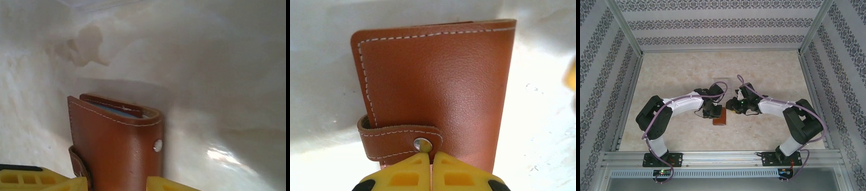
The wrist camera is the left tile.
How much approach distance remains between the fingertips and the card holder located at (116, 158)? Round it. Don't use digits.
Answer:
Three centimetres.
